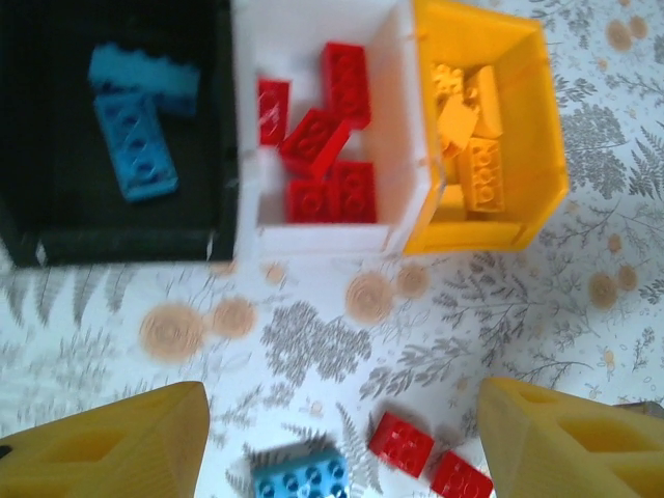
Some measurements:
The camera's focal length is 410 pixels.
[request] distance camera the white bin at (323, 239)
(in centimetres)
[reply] About 27.2 cm.
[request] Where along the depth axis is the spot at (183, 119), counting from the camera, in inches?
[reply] About 11.3 in.
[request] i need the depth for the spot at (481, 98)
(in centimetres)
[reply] About 34.3 cm.
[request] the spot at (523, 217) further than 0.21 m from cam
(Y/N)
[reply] Y.
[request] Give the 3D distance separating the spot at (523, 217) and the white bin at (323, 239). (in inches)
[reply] About 7.0 in.
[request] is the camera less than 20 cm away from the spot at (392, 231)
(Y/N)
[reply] N.
